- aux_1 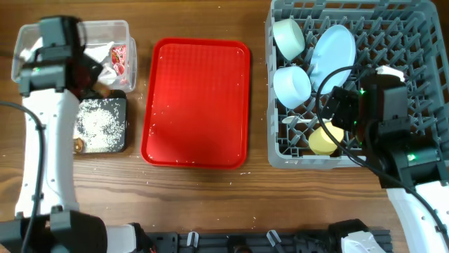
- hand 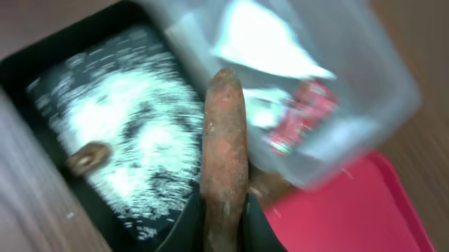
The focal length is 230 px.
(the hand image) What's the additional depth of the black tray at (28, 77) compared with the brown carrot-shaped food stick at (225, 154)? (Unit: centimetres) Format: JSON {"answer_cm": 18.2}
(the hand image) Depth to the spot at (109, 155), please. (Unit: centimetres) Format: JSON {"answer_cm": 28.4}
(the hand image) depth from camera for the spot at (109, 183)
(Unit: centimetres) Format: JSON {"answer_cm": 28.4}
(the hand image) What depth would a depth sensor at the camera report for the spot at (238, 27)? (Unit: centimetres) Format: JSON {"answer_cm": 32.1}
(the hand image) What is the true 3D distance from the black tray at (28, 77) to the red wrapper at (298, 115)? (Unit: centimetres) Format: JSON {"answer_cm": 34.8}
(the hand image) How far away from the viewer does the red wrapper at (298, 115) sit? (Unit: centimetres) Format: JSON {"answer_cm": 32.3}
